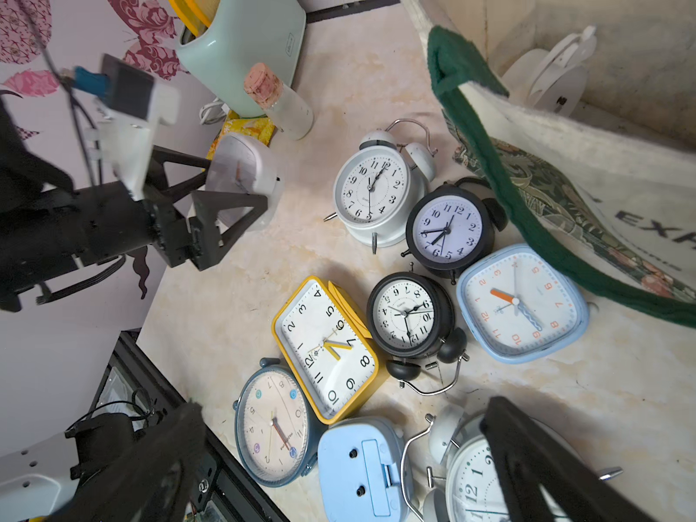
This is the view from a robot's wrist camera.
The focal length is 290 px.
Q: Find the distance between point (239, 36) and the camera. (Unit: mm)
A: 435 mm.
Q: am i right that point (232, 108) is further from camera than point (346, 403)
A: Yes.
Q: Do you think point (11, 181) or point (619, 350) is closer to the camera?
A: Point (11, 181).
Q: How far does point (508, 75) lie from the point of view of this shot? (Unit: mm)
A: 261 mm.
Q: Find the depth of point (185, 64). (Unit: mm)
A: 461 mm.
